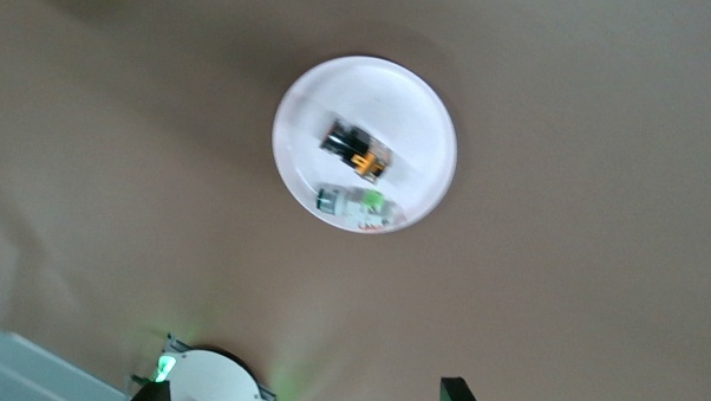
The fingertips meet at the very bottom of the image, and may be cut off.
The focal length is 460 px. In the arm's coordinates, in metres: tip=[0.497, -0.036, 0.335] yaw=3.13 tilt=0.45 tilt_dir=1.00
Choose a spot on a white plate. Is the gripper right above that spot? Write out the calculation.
White plate: pixel (378, 97)
Where the gripper would land: (405, 125)
Error right in the picture ≈ -0.027 m
Error up in the picture ≈ 0.026 m
Picture right, in the arm's axes = (cos(yaw), sin(yaw)) = (cos(3.13), sin(3.13)) = (-1.000, 0.012)
Picture up, in the arm's axes = (-sin(yaw), cos(yaw)) = (-0.012, -1.000)
Move = error right * picture right + error up * picture up = -0.027 * (-1.000, 0.012) + 0.026 * (-0.012, -1.000) = (0.027, -0.026) m
Target = tip + move = (0.497, -0.036) + (0.027, -0.026) = (0.524, -0.062) m
Distance to move = sqrt(0.027^2 + (-0.026)^2) = 0.037 m
Lined up (within 0.02 m)? 0.037 >= 0.02, so no
